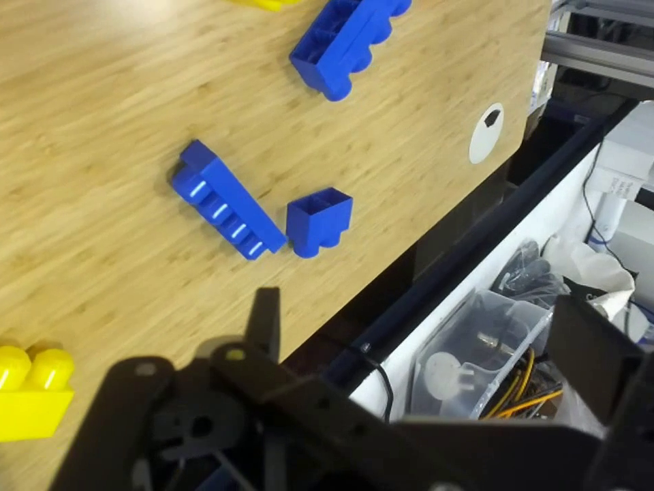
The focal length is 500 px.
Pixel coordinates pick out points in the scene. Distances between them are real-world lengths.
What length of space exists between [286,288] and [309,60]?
0.837 ft

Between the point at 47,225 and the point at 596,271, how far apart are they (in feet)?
3.909

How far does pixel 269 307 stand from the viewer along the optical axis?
14.0cm

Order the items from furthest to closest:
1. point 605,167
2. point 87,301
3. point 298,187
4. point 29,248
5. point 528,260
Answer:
point 605,167 → point 528,260 → point 298,187 → point 87,301 → point 29,248

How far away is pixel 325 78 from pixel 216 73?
89 millimetres

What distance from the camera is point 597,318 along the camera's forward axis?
0.137 metres

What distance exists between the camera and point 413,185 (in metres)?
0.678

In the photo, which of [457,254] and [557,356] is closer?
[557,356]

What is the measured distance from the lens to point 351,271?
65.6cm

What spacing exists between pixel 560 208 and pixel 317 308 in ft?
2.680

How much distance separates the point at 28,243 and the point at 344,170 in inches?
12.50

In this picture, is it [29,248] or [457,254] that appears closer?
[29,248]

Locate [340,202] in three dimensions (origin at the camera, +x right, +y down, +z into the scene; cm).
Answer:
(1.4, -4.4, 51.3)

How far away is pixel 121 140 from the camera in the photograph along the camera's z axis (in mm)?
341

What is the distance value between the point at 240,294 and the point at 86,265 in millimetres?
173

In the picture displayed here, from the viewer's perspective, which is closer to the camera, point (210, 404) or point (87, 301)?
point (210, 404)

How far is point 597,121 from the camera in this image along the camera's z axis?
1.260 m

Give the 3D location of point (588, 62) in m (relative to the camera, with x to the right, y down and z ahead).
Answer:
(0.444, -0.311, 0.850)

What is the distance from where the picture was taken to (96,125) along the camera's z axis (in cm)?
32.4

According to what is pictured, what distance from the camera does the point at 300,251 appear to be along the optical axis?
0.522 m

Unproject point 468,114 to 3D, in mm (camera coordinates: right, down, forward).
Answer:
(198, -183, 701)

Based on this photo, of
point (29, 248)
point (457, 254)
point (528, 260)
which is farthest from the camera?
point (528, 260)

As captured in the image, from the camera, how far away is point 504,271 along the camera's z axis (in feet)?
3.491
